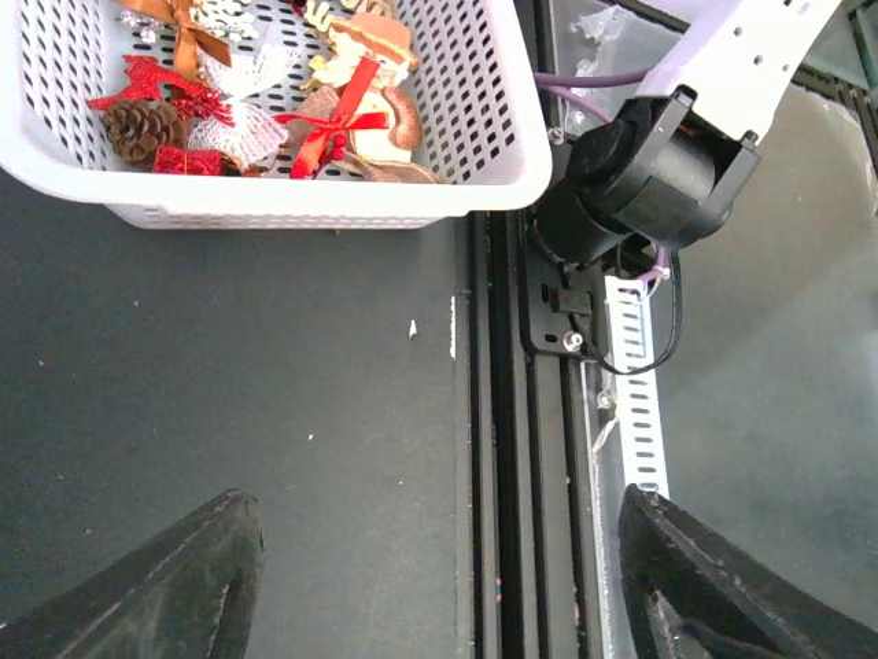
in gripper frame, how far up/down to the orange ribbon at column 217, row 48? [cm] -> Up by 8.7 cm.
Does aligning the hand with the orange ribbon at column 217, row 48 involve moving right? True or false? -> false
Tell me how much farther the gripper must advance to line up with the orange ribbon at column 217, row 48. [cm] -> Approx. 30.3 cm.
